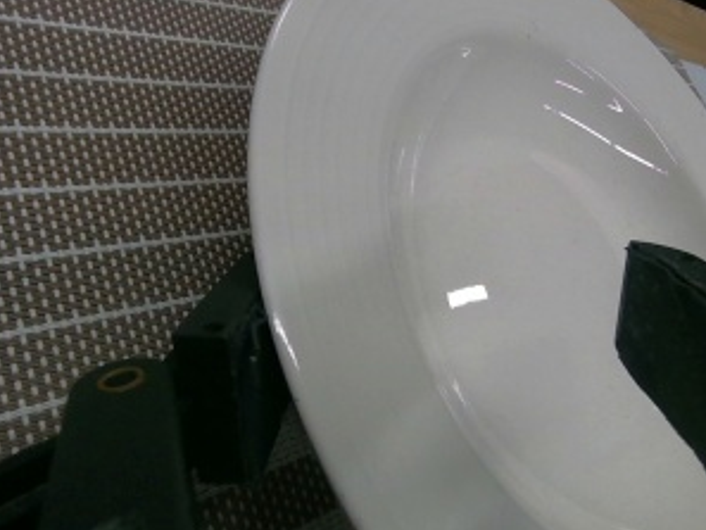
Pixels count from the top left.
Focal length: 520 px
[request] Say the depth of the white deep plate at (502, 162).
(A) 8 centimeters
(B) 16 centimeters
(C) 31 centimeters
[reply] (B) 16 centimeters
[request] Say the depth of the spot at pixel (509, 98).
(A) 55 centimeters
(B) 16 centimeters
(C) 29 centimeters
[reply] (B) 16 centimeters
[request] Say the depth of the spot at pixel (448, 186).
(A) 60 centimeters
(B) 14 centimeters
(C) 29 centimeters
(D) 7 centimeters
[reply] (B) 14 centimeters
